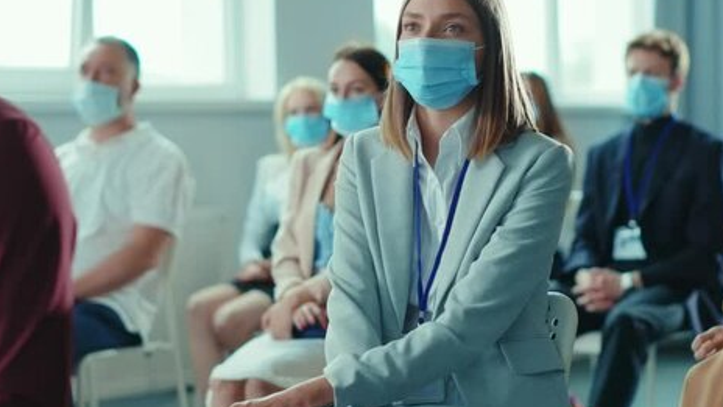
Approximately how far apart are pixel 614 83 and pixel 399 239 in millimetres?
5015

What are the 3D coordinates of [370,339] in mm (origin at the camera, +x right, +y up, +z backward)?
(14, -226, -2259)

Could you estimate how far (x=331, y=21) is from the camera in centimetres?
535

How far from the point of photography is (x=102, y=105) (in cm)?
409

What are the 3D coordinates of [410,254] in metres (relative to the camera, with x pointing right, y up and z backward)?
(0.08, -0.09, -2.29)

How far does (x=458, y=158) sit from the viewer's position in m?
2.33

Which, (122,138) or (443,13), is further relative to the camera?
(122,138)

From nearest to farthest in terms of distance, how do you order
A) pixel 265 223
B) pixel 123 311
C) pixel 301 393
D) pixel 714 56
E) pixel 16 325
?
pixel 16 325
pixel 301 393
pixel 123 311
pixel 265 223
pixel 714 56

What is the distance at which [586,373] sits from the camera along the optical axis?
19.9ft

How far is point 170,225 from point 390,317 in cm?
177

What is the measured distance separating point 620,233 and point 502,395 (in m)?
2.27

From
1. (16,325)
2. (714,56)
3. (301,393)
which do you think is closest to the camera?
(16,325)

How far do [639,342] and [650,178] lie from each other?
643 mm

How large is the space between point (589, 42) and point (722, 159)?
290 cm

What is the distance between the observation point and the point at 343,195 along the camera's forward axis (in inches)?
94.8

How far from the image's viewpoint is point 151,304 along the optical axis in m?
3.97

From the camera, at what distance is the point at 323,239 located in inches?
143

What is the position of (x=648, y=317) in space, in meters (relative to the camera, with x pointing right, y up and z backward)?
(0.84, -0.33, -3.91)

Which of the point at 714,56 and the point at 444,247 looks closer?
the point at 444,247

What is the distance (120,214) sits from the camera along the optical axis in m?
4.02

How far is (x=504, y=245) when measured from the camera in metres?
2.24

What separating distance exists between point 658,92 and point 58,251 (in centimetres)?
338

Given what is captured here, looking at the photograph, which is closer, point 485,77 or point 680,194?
point 485,77
